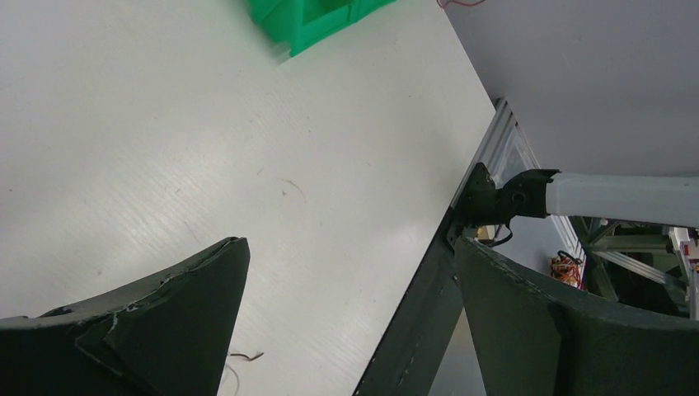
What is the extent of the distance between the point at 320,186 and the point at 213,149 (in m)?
0.132

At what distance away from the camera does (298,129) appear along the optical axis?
0.423m

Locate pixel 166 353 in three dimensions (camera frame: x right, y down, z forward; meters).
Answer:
(-0.046, 0.037, 0.086)

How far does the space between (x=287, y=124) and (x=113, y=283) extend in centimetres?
23.2

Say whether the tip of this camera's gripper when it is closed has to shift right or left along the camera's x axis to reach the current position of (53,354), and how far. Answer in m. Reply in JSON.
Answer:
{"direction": "left", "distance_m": 0.045}

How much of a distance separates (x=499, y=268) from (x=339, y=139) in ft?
1.233

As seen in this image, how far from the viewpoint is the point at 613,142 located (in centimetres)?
75.6

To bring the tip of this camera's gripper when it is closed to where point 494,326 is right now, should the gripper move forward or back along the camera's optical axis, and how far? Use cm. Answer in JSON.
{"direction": "back", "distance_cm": 4.2}

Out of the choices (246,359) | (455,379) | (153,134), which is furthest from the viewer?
(455,379)

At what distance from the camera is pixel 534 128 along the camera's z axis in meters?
0.824

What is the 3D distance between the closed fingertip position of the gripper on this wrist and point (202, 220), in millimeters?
239

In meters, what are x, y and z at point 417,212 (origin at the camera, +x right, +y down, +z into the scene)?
(0.096, 0.018, 0.553)

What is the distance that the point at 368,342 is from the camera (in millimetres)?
462

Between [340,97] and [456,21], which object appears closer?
[340,97]

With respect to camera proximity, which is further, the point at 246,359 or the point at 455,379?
the point at 455,379

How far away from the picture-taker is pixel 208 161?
34.9 centimetres

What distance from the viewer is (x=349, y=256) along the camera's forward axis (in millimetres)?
455

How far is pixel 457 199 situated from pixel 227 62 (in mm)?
429

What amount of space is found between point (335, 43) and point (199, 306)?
44.4 centimetres

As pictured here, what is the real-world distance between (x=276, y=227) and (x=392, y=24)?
377 millimetres

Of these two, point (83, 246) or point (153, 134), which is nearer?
point (83, 246)

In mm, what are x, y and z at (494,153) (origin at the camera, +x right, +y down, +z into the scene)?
(286, -97, 734)

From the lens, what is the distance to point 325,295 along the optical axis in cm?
42.4

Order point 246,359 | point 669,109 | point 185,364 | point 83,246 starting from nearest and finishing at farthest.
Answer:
point 185,364
point 83,246
point 246,359
point 669,109

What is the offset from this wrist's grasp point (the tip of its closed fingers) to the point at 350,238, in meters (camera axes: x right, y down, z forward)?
(-0.004, 0.029, 0.310)

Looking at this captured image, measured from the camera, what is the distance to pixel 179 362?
92 mm

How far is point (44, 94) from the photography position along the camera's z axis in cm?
27.3
